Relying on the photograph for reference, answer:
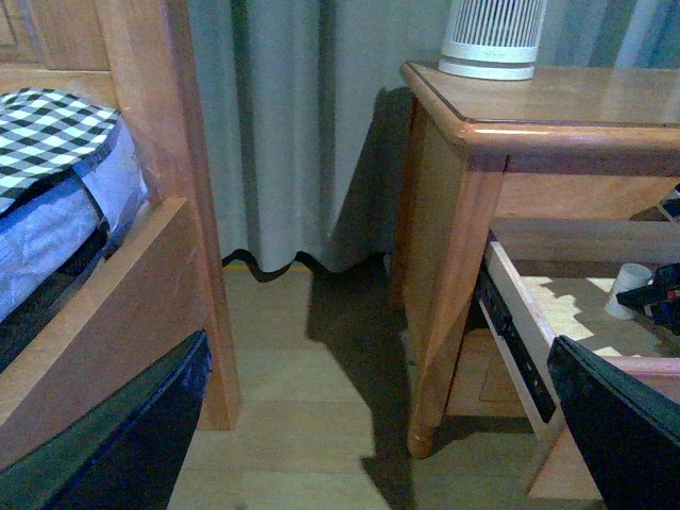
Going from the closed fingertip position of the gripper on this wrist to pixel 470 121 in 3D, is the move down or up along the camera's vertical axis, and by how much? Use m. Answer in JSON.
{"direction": "up", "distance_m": 0.143}

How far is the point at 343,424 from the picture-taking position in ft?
2.216

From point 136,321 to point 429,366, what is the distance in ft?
1.117

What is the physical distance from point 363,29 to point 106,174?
56.1 cm

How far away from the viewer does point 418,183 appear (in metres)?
0.641

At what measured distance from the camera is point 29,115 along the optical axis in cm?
33.7

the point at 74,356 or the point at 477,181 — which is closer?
the point at 74,356

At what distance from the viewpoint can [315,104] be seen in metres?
0.840

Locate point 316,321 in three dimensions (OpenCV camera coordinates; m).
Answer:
(-0.050, 0.127, 0.895)

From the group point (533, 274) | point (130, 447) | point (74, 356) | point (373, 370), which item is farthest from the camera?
point (373, 370)

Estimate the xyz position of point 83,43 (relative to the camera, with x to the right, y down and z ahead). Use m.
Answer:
(-0.232, -0.197, 0.380)

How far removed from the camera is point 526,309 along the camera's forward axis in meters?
0.339

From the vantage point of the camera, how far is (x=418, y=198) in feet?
2.070

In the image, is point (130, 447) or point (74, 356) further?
point (74, 356)

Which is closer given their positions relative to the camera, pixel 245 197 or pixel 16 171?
pixel 16 171

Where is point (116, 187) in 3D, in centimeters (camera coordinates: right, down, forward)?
(-18.7, -6.2, 35.4)

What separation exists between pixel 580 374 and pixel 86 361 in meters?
0.282

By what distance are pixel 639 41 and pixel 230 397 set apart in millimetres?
906

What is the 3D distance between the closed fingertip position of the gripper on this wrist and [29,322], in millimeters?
267

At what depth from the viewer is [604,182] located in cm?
39.5

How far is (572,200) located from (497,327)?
14.4 cm

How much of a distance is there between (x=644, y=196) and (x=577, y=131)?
0.110 metres

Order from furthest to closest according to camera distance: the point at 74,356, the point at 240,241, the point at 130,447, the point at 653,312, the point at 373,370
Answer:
the point at 240,241 → the point at 373,370 → the point at 653,312 → the point at 74,356 → the point at 130,447

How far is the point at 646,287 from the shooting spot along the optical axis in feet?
1.295

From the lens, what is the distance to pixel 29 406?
0.722ft

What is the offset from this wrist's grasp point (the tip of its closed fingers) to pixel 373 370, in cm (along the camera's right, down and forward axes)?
(5.3, 17.9, 67.6)

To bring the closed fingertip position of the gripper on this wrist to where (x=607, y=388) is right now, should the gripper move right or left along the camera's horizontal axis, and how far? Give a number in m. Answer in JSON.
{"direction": "right", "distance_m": 0.043}
